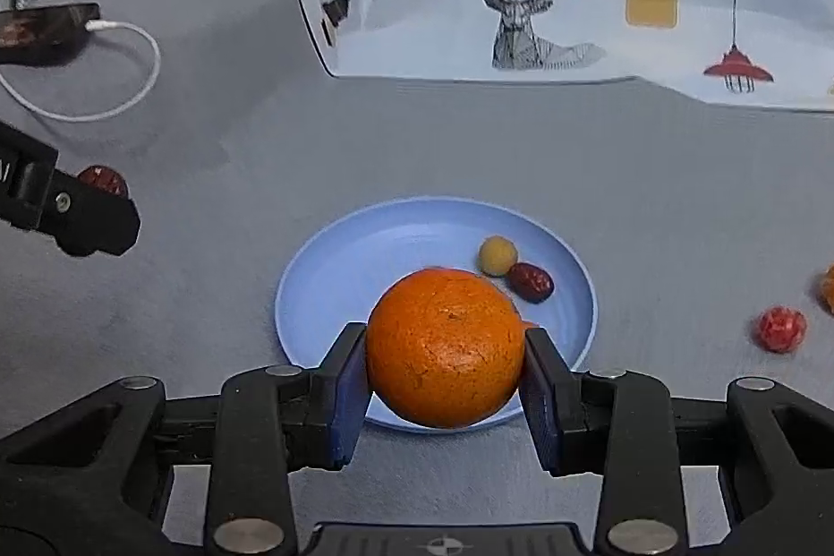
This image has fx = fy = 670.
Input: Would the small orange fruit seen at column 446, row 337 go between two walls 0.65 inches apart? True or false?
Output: False.
